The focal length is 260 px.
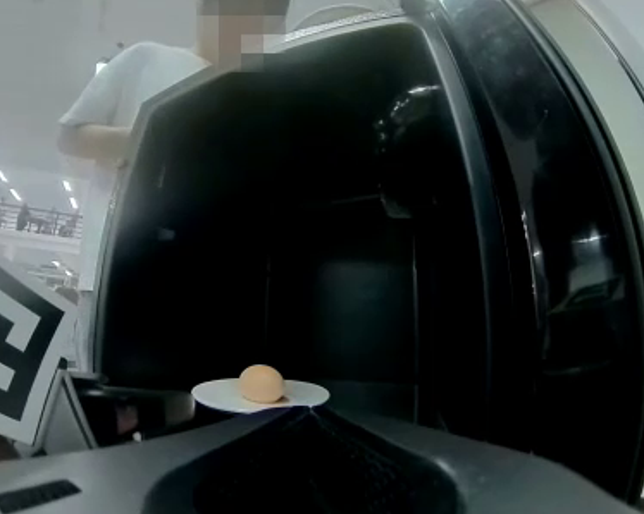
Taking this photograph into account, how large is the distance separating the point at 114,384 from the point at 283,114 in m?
0.345

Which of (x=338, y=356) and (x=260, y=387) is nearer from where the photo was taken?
(x=260, y=387)

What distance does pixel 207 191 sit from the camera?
355mm

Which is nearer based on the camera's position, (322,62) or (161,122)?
(322,62)

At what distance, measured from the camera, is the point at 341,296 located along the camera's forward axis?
1.445 ft

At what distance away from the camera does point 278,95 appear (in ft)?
0.856

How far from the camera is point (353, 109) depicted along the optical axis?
278 millimetres

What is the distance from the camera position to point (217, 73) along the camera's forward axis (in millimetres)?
238

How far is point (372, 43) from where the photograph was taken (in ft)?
0.663

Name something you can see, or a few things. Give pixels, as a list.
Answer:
- fridge door [560, 275]
- plate [214, 394]

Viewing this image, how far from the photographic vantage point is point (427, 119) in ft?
0.652

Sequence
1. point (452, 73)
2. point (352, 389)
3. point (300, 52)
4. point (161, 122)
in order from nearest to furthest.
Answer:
1. point (452, 73)
2. point (300, 52)
3. point (161, 122)
4. point (352, 389)

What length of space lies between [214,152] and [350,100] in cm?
19.3

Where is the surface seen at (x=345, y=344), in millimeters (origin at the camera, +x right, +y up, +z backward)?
(40, -146, -418)

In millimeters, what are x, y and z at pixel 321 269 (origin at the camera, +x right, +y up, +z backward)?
(-1, -21, -464)

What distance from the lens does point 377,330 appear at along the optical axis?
16.08 inches

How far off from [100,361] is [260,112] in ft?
1.040

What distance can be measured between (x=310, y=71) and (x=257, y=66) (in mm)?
53
